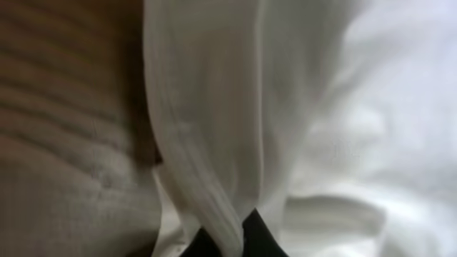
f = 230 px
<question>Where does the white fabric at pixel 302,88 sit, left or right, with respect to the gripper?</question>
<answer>right</answer>
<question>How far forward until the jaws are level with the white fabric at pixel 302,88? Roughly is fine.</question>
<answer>roughly 5 cm</answer>
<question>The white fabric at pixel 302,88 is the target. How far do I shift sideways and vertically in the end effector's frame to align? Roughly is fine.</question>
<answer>4 cm to the right, 4 cm up</answer>
